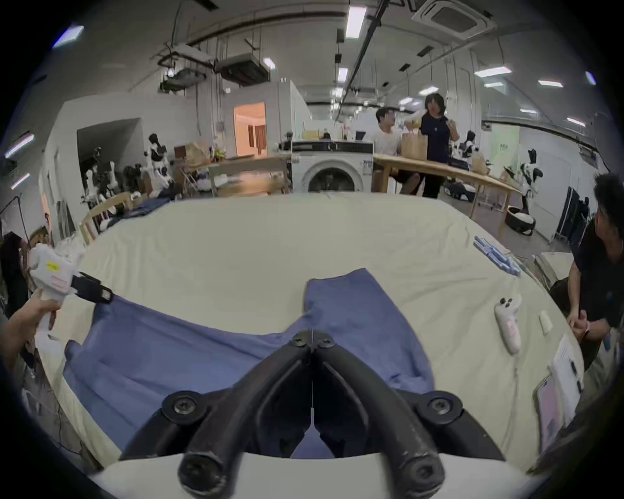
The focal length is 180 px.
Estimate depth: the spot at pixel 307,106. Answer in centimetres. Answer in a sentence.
The distance from the camera to the spot at pixel 307,106 is 606 centimetres.

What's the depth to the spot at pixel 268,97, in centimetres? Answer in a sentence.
The distance from the camera to the spot at pixel 268,97 is 447 centimetres.

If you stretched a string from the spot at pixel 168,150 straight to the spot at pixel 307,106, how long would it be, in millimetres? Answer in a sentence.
The distance from the spot at pixel 168,150 to the spot at pixel 307,106 is 5444 millimetres.

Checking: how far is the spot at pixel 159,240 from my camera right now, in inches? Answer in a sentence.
In camera coordinates, the spot at pixel 159,240 has a depth of 20 inches.

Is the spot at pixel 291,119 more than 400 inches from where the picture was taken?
nope

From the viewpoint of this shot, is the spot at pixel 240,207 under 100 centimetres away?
yep

